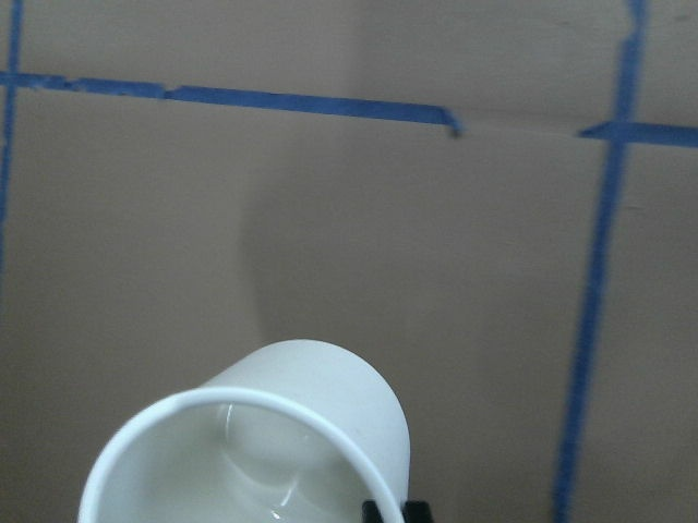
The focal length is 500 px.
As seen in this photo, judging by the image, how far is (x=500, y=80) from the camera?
0.269 metres

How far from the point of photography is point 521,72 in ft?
0.874

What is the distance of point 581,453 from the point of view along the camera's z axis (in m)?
0.266

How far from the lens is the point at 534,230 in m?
0.268

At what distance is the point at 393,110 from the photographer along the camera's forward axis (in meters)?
0.285

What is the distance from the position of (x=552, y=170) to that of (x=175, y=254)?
232mm

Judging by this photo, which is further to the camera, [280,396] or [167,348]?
[167,348]

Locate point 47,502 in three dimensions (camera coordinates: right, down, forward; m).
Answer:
(-0.219, 0.176, 0.362)

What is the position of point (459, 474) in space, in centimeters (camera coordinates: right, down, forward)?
(6.1, 12.1, 28.4)

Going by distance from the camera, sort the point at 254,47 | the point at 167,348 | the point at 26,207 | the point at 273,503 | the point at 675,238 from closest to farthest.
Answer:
the point at 273,503, the point at 675,238, the point at 254,47, the point at 167,348, the point at 26,207

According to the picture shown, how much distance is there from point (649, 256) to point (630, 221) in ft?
0.065

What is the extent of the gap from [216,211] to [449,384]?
0.175m

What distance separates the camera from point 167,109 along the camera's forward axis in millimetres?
323

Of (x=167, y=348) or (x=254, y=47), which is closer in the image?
(x=254, y=47)

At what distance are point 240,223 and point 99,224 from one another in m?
0.104

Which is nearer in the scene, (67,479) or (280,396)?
(280,396)

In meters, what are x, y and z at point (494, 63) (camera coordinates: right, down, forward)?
(0.077, -0.105, 0.270)

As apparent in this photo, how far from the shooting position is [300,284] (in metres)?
0.304

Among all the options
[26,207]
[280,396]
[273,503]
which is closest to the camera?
[280,396]

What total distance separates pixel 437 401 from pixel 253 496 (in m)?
0.123

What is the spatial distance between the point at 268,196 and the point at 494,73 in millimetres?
146

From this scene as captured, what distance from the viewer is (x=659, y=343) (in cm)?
25.5

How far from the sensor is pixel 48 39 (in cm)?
34.6
